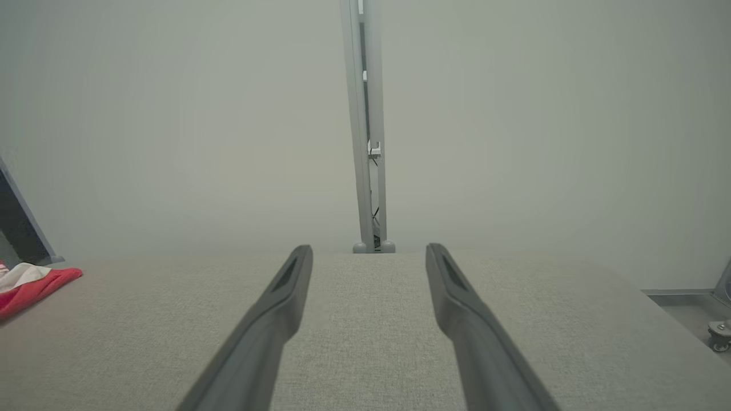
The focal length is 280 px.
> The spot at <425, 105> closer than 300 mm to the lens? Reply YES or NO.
NO.
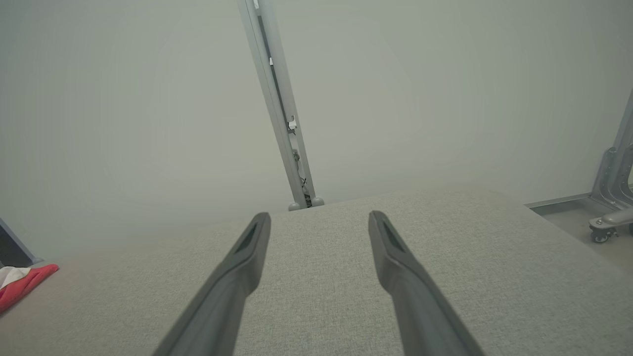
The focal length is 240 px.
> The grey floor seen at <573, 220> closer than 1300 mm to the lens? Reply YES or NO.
YES.
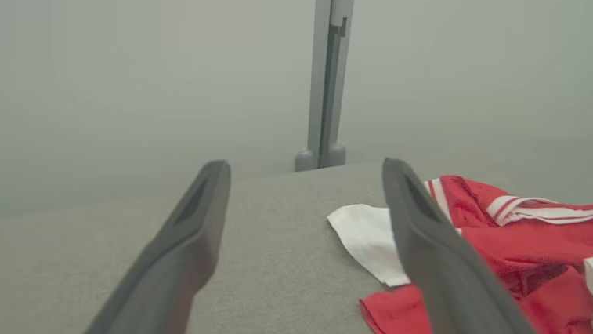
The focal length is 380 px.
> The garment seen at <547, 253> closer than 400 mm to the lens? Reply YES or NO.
YES.
